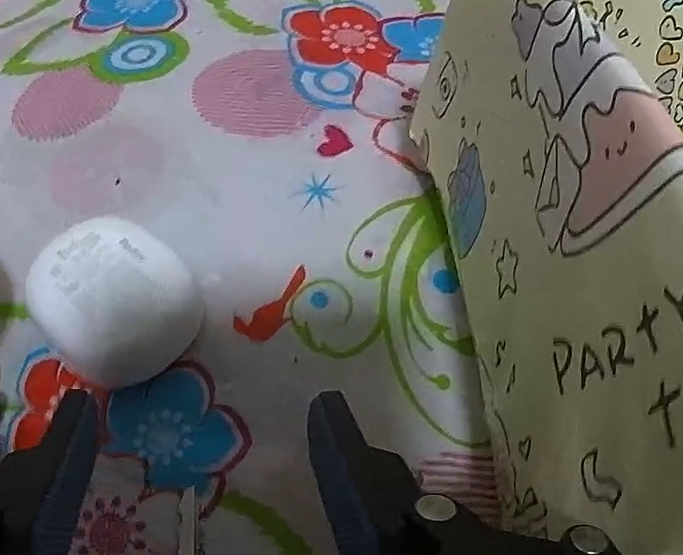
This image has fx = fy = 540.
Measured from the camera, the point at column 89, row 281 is 13.3 cm away.
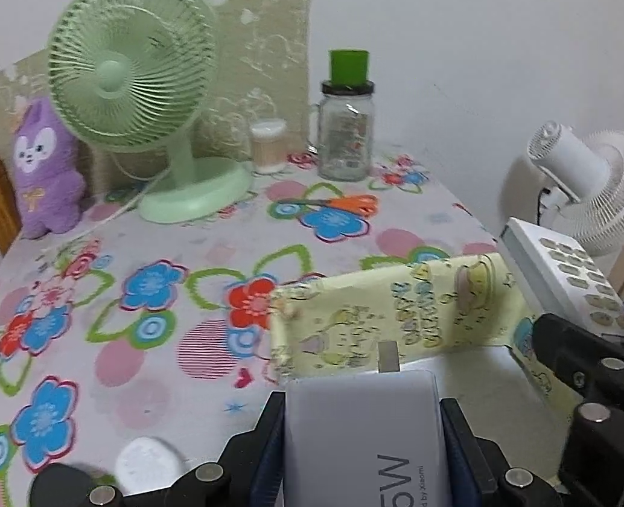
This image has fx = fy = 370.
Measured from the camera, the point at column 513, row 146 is 69.3 cm away.
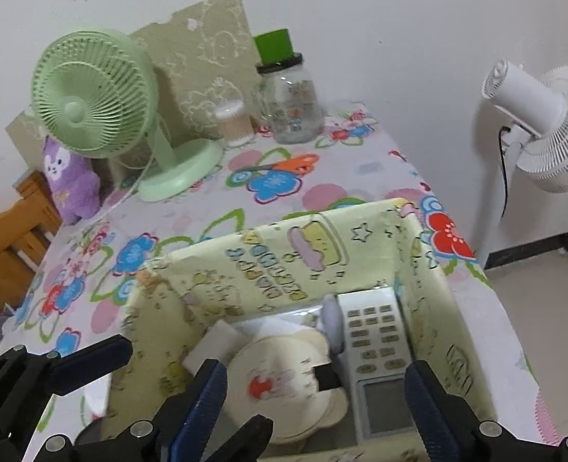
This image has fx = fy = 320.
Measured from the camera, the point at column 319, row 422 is 15.8 cm away.
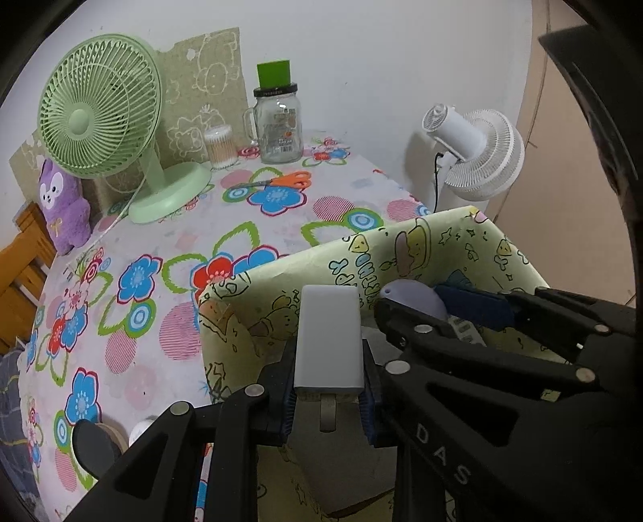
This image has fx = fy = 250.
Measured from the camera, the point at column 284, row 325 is 15.5 cm away.
